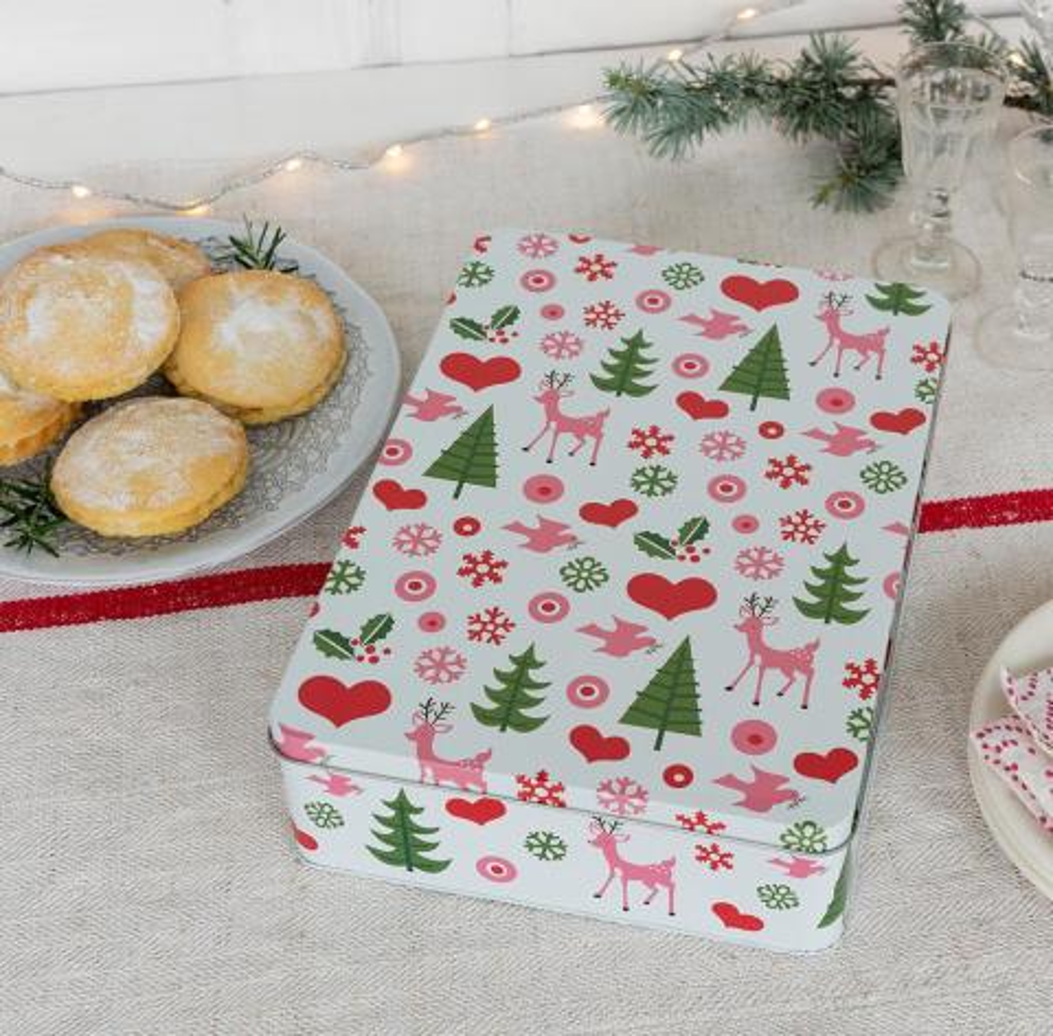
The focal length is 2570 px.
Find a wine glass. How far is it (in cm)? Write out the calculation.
Location: (940, 159)
Edges: (926, 286), (955, 42)
Apparent size = √((955 − 926)² + (286 − 42)²) = 246 px
True size ≈ 10.7 cm
Distance = focal length × true size / apparent size = 2570 × 10.7 / 246 = 111.8 cm
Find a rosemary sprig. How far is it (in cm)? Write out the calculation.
Location: (259, 249)
Edges: (229, 242), (299, 264)
Apparent size = √((299 − 229)² + (264 − 242)²) = 73 px
True size ≈ 3.2 cm
Distance = focal length × true size / apparent size = 2570 × 3.2 / 73 = 112.7 cm
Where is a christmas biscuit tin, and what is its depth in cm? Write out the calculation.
Location: (626, 593)
Edges: (481, 890), (777, 271)
Apparent size = √((777 − 481)² + (890 − 271)²) = 686 px
True size ≈ 24.5 cm
Distance = focal length × true size / apparent size = 2570 × 24.5 / 686 = 91.8 cm
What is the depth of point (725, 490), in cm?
94.9
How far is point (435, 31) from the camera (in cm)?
130.0
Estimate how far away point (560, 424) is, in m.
0.974
